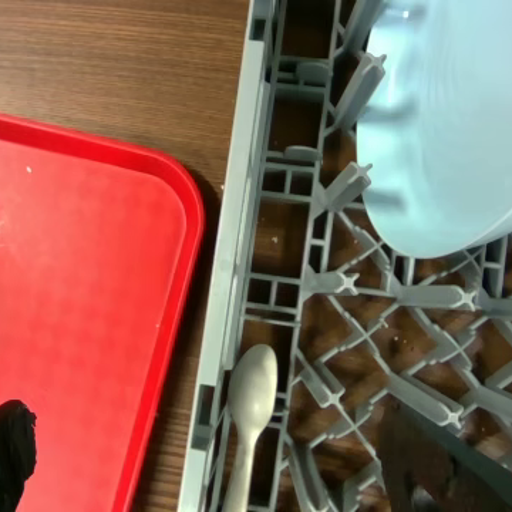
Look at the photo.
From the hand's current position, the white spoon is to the right.
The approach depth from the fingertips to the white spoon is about 14.5 centimetres.
